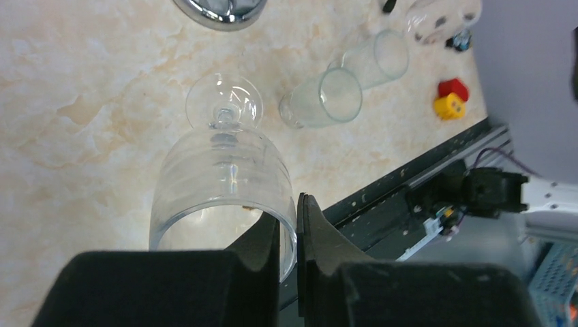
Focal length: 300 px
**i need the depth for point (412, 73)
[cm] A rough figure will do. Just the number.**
59

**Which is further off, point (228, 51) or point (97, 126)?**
point (228, 51)

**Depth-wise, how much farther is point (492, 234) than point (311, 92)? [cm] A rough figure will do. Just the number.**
36

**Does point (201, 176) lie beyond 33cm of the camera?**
no

